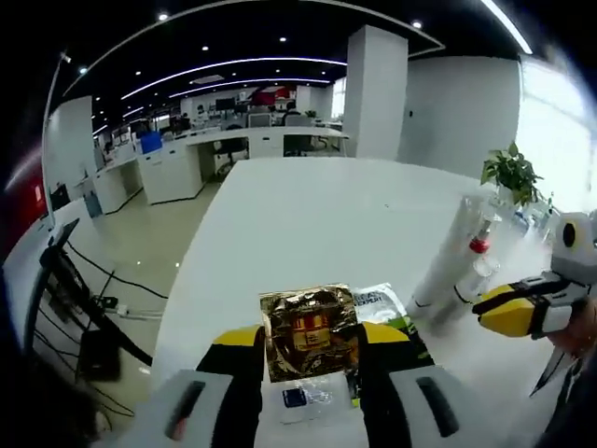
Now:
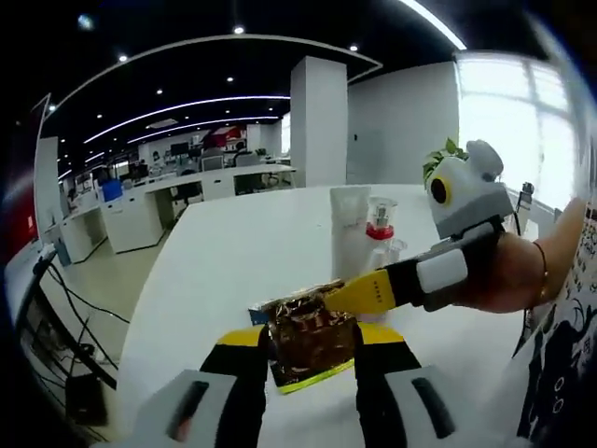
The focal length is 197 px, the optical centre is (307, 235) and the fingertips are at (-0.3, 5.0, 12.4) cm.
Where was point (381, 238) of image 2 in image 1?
[479, 251]
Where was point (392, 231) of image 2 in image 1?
[487, 245]
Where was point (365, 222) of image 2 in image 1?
[470, 237]
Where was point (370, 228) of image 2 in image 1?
[475, 241]
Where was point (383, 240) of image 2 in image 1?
[482, 254]
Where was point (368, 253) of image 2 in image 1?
[468, 266]
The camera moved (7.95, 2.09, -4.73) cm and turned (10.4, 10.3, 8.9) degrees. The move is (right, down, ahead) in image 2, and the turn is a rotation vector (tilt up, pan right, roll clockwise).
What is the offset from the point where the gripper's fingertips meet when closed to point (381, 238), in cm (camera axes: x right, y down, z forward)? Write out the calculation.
In image 1: (479, 251)
Lens distortion: too large to triangulate
Depth: about 24.8 cm
Right of the camera: about 9.8 cm
Down from the camera: about 0.4 cm
Offset = (right, down, depth) - fingertips = (9.8, 0.4, 24.8) - (-0.3, 5.0, 12.4) = (10.1, -4.6, 12.4) cm
Between the fingers? no
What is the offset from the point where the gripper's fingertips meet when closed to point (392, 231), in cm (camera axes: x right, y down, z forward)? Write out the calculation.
In image 1: (487, 245)
Lens distortion: too large to triangulate
Depth: about 25.1 cm
Right of the camera: about 11.6 cm
Down from the camera: about -0.4 cm
Offset = (right, down, depth) - fingertips = (11.6, -0.4, 25.1) - (-0.3, 5.0, 12.4) = (11.9, -5.4, 12.7) cm
Between the fingers? no
